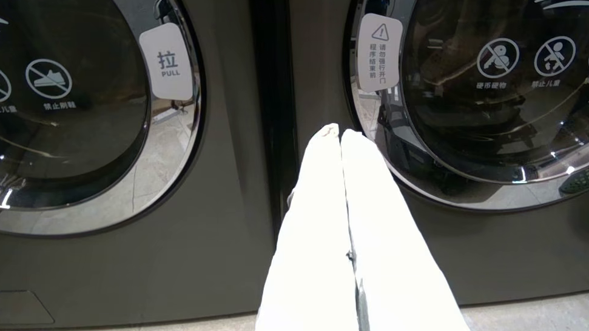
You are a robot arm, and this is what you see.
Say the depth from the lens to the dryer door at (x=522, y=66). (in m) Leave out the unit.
0.523

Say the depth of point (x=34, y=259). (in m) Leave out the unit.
0.705

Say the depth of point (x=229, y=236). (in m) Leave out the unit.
0.706

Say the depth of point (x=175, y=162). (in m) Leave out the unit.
0.595

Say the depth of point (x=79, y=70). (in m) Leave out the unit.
0.517

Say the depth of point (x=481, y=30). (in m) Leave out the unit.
0.497

